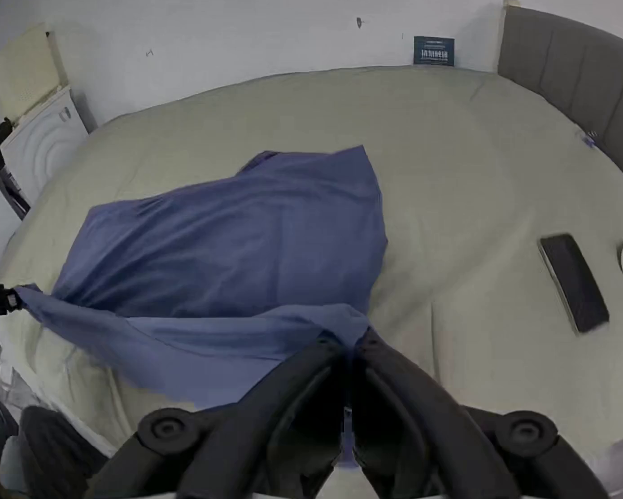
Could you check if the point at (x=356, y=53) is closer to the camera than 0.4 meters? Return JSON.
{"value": false}
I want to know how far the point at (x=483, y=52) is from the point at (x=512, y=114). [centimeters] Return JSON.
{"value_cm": 60.6}
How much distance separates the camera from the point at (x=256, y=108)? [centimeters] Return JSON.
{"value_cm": 64.0}
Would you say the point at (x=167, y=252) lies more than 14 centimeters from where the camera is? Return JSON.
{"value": true}
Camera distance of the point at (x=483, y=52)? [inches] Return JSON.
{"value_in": 26.5}
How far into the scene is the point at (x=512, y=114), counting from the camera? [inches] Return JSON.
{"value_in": 16.5}
